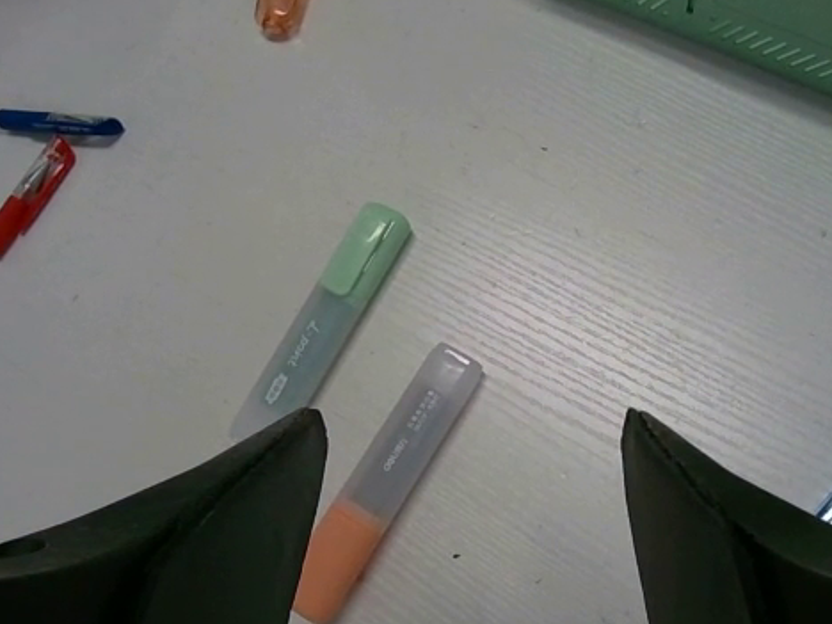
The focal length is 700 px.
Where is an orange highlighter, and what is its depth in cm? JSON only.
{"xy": [388, 472], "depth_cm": 27.2}
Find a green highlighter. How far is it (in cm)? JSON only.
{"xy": [361, 264], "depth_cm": 29.3}
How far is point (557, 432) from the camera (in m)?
0.281
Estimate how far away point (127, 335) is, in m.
0.317
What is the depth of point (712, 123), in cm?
30.5
